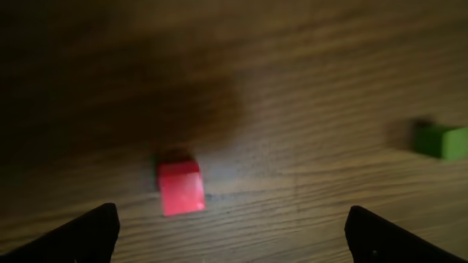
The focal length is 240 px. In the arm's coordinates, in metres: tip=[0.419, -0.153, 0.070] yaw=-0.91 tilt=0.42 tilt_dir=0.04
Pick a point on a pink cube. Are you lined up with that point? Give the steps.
Pink cube: pixel (180, 191)
Spot straight below the gripper: (203, 166)
Offset right in the picture ≈ -0.018 m
Offset up in the picture ≈ -0.008 m
Picture right, in the arm's axes = (cos(yaw), sin(yaw)) = (cos(-0.91), sin(-0.91)) = (0.614, -0.790)
Picture up, in the arm's axes = (-sin(yaw), cos(yaw)) = (0.790, 0.614)
Move = offset right × picture right + offset up × picture up = -0.018 × (0.614, -0.790) + (-0.008) × (0.790, 0.614) = (-0.017, 0.009) m
New position = tip + move = (0.419, -0.153) + (-0.017, 0.009) = (0.402, -0.144) m
Length of the move = √((-0.017)² + 0.009²) = 0.019 m
Lined up (within 0.02 m)? 0.019 < 0.02, so yes
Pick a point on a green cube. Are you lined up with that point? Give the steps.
Green cube: pixel (441, 141)
Spot straight below the gripper: (203, 166)
Offset right in the picture ≈ 0.198 m
Offset up in the picture ≈ 0.021 m
Picture right, in the arm's axes = (cos(yaw), sin(yaw)) = (cos(-0.91), sin(-0.91)) = (0.614, -0.790)
Picture up, in the arm's axes = (-sin(yaw), cos(yaw)) = (0.790, 0.614)
Move = offset right × picture right + offset up × picture up = 0.198 × (0.614, -0.790) + 0.021 × (0.790, 0.614) = (0.138, -0.144) m
New position = tip + move = (0.419, -0.153) + (0.138, -0.144) = (0.557, -0.297) m
Length of the move = √(0.138² + (-0.144)²) = 0.199 m
Lined up (within 0.02 m)? 0.199 ≥ 0.02, so no
